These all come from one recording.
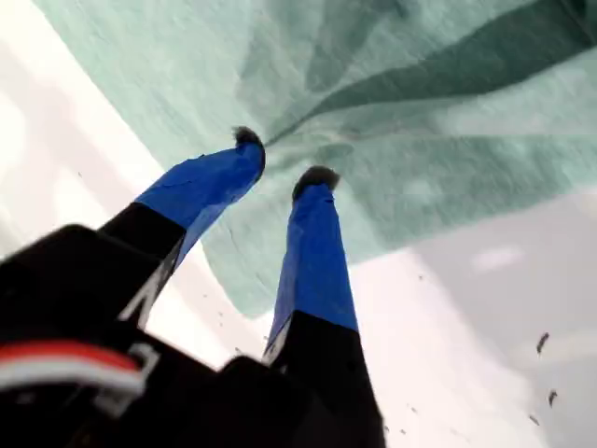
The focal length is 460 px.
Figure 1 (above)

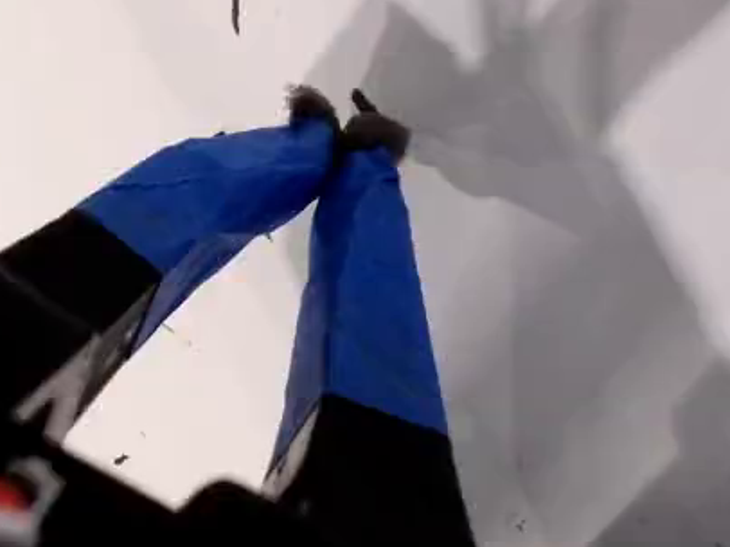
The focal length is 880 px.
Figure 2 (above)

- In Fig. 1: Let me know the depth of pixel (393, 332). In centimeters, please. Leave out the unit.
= 23.2
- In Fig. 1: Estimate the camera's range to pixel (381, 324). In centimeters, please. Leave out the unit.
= 23.2
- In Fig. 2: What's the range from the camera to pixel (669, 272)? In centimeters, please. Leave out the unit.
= 13.8
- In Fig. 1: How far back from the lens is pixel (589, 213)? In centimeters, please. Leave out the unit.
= 15.3
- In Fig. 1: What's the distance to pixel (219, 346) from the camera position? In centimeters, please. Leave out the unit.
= 32.7
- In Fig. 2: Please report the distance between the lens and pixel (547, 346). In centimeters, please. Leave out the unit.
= 15.4
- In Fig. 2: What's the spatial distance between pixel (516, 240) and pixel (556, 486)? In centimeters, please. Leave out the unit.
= 4.5
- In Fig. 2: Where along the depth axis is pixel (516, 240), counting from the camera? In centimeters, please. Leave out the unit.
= 15.1
